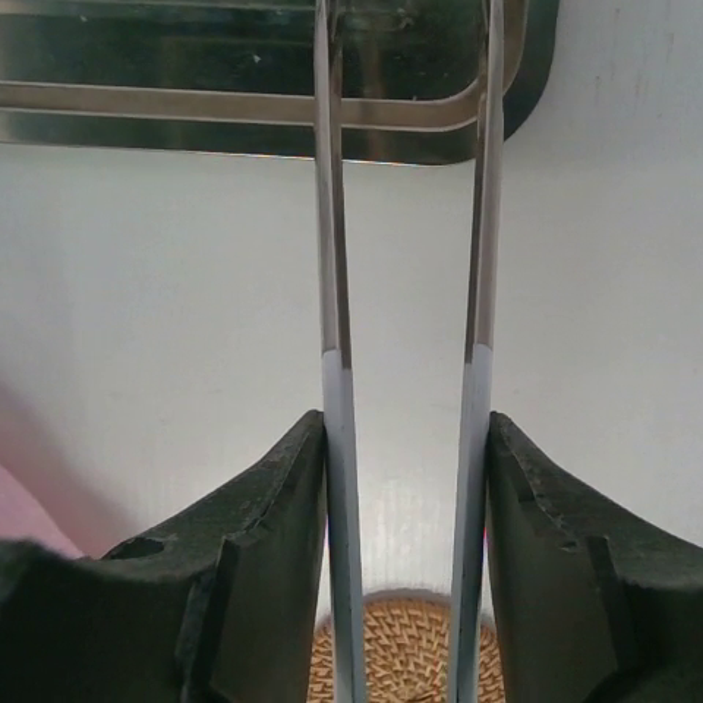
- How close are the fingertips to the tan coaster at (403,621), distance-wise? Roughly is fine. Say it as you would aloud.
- one hundred forty-five millimetres
